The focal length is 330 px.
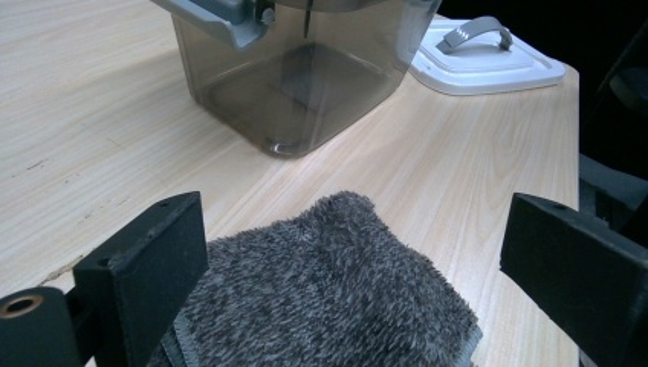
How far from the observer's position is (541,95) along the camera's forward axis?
16.36 inches

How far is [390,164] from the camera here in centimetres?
27.7

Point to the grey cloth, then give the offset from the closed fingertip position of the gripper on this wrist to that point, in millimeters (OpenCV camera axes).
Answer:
(329, 291), offset (-7, 44, 44)

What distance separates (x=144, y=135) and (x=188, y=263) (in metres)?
0.202

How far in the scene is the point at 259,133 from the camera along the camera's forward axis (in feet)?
0.824

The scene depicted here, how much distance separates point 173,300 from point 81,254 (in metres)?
0.143

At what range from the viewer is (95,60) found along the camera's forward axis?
30.3 centimetres

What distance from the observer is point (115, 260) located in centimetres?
6.1

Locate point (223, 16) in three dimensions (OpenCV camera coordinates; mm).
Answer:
(-50, -84, 165)

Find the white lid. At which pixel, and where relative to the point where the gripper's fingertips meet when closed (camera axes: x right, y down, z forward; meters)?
(489, 61), offset (0.200, -0.161, 0.303)

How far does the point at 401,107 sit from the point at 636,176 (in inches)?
51.46

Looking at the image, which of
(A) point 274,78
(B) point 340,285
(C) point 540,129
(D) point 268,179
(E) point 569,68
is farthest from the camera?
(E) point 569,68

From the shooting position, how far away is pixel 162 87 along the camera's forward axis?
11.52 inches

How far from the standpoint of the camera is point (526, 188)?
0.942 feet

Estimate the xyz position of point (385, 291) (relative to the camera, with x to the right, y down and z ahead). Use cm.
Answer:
(2.8, 4.8, 14.7)

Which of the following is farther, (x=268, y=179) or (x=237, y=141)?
(x=237, y=141)

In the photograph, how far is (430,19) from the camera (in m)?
0.308

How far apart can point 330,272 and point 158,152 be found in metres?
0.160

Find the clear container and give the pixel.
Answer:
[298, 92]

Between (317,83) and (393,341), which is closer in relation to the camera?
(393,341)
